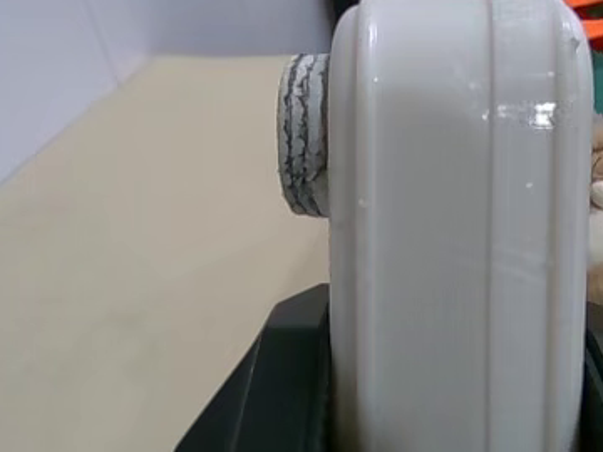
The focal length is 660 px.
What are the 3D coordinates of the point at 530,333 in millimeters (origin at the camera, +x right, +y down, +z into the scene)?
(22, 11, 62)

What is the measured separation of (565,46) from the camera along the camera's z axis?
0.218 ft

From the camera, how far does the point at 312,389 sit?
0.065 meters

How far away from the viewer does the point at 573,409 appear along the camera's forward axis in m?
0.063

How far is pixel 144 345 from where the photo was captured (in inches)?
18.01

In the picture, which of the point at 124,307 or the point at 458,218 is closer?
the point at 458,218

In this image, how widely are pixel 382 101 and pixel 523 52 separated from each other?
0.050ft

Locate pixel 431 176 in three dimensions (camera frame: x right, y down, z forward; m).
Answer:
(0.013, -0.005, 0.065)

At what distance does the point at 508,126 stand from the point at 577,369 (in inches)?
1.00

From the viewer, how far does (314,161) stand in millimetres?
77

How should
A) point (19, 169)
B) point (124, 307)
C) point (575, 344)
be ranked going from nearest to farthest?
point (575, 344) < point (124, 307) < point (19, 169)

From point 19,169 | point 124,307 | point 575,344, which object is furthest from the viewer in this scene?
point 19,169

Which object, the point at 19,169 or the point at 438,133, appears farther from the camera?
the point at 19,169

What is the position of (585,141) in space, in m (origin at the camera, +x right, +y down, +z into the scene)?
(0.029, -0.009, 0.065)

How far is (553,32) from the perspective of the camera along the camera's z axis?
67mm

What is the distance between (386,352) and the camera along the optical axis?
6.4 centimetres

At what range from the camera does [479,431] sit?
0.204 ft

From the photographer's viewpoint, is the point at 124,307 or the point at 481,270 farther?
the point at 124,307

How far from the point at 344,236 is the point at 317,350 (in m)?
0.013

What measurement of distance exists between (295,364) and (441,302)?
0.017 m

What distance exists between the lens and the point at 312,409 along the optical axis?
0.204ft

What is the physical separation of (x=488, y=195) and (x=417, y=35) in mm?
19

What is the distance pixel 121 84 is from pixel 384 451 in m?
0.814
